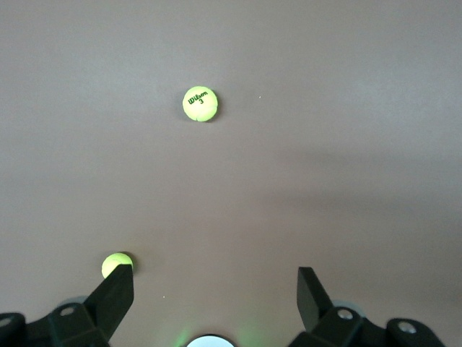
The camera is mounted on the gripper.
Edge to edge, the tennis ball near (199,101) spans 2.7 inches.
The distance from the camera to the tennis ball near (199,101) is 21.3 inches.
